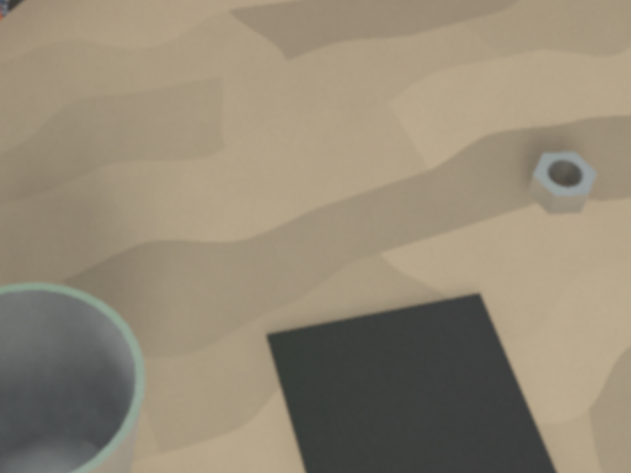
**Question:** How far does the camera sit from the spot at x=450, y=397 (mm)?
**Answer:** 505

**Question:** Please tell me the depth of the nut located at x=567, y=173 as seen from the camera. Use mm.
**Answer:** 578

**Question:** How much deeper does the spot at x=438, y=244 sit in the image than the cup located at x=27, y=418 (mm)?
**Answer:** 82

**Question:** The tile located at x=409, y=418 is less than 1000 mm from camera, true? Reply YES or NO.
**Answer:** YES

